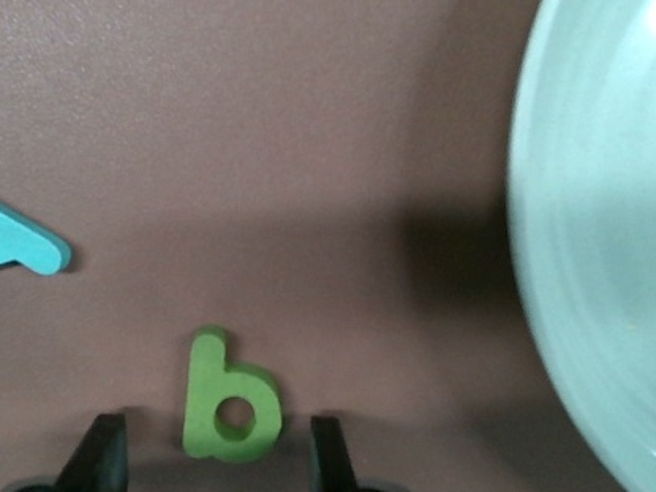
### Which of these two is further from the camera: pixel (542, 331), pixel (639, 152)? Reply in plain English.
Pixel (639, 152), I'd say.

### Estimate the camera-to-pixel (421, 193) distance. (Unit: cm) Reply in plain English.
Pixel (421, 193) sits about 15.4 centimetres away.

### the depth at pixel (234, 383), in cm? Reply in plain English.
Maybe 15.2 centimetres.

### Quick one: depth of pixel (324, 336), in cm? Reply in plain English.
I'd say 15.8 centimetres.

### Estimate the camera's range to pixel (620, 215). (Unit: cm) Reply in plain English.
Close to 15.2 centimetres.

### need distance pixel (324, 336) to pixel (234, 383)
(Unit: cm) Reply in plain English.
Around 2.6 centimetres, point to point.

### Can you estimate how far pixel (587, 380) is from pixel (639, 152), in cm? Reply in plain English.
Looks like 5.5 centimetres.

